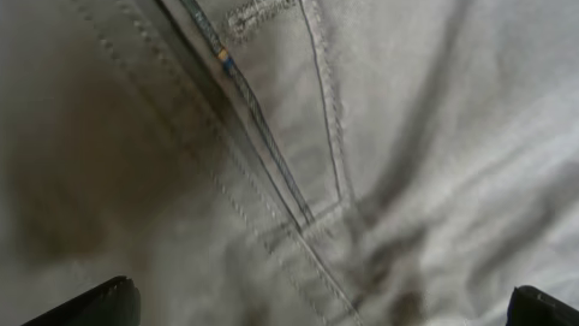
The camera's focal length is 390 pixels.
* **the spot at (x=386, y=13) depth value:** 12.3 cm
* **greater camera distance (the spot at (x=43, y=136), the spot at (x=563, y=110)):** the spot at (x=563, y=110)
* **the spot at (x=383, y=120) z-depth:** 13.4 cm
* **the spot at (x=43, y=136) → the spot at (x=345, y=140) length:** 8.9 cm
* **the spot at (x=531, y=143) depth value:** 15.0 cm
* **the spot at (x=345, y=140) distance from viewpoint:** 13.3 cm
* **lens-to-spot at (x=172, y=267) distance:** 13.3 cm
* **spatial distance the spot at (x=383, y=120) to the spot at (x=563, y=110):** 8.2 cm
